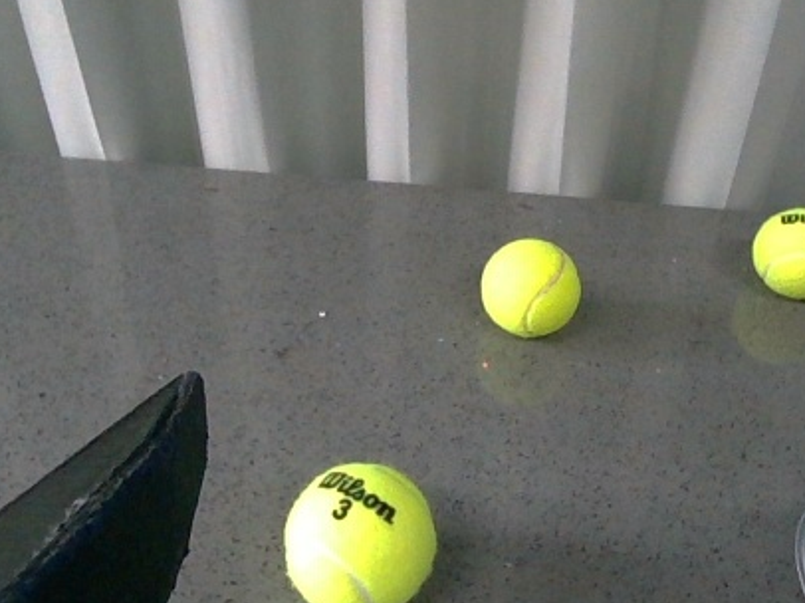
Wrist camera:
Measure the sideways offset of the ball seen at (361, 526) from the jaws.
[A] 4.6 cm to the right [B] 4.6 cm to the left
Answer:
B
In the robot's wrist image, does the tool tip move up or down to aim at the ball seen at (361, 526)?
[A] down [B] up
Answer:
A
By how much should the gripper move forward to bring its tips level with the ball seen at (361, 526)?
[A] 8.0 cm [B] 15.1 cm [C] 28.6 cm
Answer:
B
